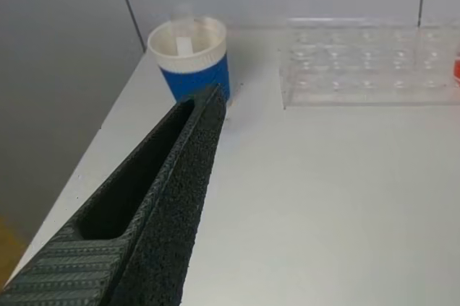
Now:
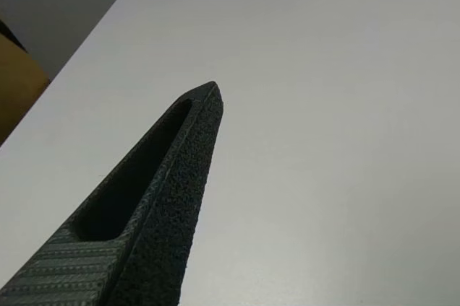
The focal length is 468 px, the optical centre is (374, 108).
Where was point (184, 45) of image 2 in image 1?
hidden
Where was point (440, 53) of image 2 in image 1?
[392, 290]
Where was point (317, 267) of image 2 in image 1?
out of view
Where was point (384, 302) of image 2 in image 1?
out of view
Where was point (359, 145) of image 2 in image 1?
out of view
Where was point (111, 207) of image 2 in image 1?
on the gripper
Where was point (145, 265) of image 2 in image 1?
on the gripper
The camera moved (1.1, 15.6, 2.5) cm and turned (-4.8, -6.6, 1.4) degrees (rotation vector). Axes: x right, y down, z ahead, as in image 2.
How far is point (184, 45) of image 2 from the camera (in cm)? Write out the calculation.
Match in image 1: hidden, so can't triangulate
Estimated depth ~ 39.1 cm
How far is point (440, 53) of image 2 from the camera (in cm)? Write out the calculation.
Match in image 1: (392, 290)
Lens distortion: small
Corrected for the turn = (392, 290) rotated by (4.8, 6.6, -1.4) degrees = (449, 247)
Disparity in y = 247 - 53 = 194 px
Pixels from centre = 247 - 108 = 139 px
Depth = (focal length * move down - pixels from centre * move ahead) / disparity = (468 * 15.6 - 139 * 2.5) / 194 = (7300.8 - 347.5) / 194 = 6953.3 / 194 = 35.8 cm
